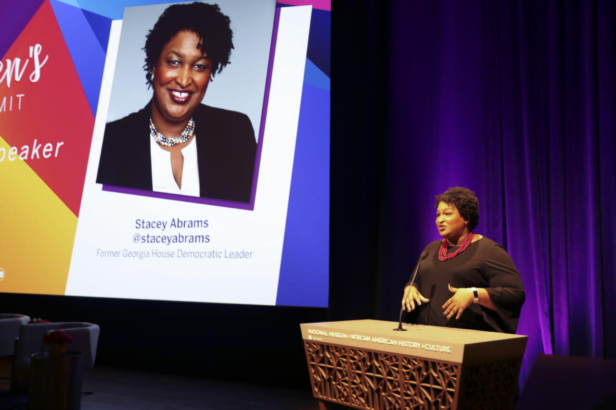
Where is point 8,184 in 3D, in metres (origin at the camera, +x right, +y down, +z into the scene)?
(-2.69, -0.18, 4.69)

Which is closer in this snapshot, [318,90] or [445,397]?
[445,397]

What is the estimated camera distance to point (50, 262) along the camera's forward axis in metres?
4.35

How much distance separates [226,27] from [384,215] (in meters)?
1.80

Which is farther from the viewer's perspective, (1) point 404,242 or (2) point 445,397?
(1) point 404,242

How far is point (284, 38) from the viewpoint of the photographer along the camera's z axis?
3633mm

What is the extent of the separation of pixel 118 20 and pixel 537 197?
136 inches

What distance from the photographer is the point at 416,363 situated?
1.74 metres

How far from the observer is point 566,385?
1.18 meters

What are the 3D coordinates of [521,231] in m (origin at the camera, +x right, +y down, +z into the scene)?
(1.22, 0.15, 2.98)

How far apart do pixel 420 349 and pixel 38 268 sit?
3785 millimetres

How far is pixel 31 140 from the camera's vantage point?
4602 millimetres

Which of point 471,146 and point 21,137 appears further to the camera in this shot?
point 21,137

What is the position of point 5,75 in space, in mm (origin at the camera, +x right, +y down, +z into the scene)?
(-2812, -1206, 4840)

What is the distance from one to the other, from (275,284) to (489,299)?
177 centimetres

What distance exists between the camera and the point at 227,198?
3.69m

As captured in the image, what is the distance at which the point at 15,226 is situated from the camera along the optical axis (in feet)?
15.1

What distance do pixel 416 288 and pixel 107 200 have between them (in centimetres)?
276

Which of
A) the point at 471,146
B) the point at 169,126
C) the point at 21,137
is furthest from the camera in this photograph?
the point at 21,137

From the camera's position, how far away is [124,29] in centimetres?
420

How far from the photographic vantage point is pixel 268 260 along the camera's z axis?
353 centimetres

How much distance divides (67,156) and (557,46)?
3752mm

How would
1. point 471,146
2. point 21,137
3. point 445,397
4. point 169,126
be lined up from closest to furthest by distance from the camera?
point 445,397 → point 471,146 → point 169,126 → point 21,137
